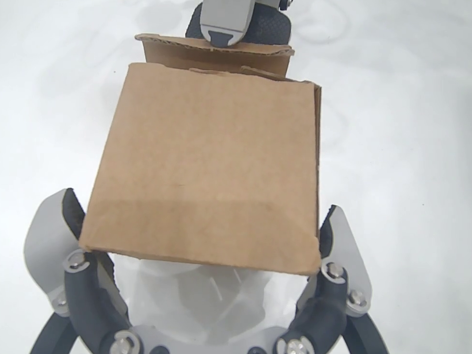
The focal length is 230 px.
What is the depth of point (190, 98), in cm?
9.4
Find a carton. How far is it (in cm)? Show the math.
Position in the image: (211, 168)
Edge pixels: (107, 141), (318, 162)
Apparent size = √((318 − 107)² + (162 − 141)²) = 212 px
Real size ≈ 8.1 cm
Depth = focal length × real size / apparent size = 230 × 8.1 / 212 = 8.8 cm
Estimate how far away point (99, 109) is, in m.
0.19
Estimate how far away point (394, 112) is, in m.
0.19
